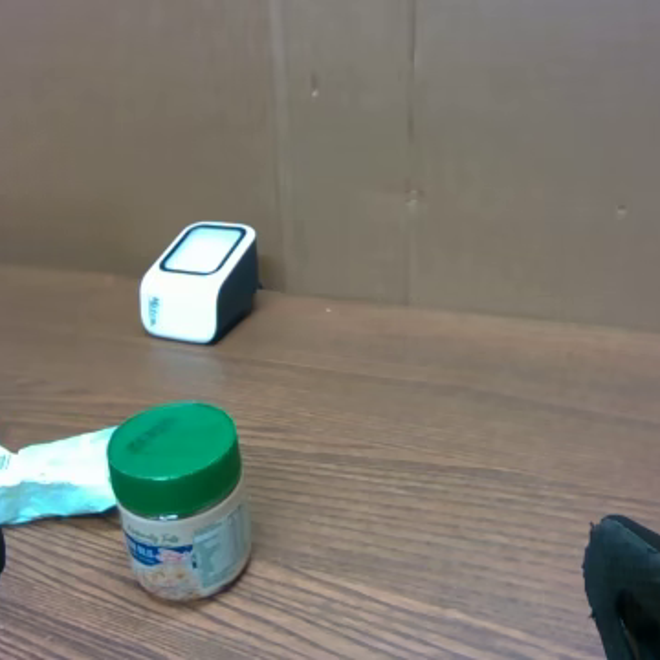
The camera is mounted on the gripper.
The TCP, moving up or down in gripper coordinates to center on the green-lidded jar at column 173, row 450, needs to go 10.6 cm down.
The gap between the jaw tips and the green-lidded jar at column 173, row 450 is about 21.0 cm.
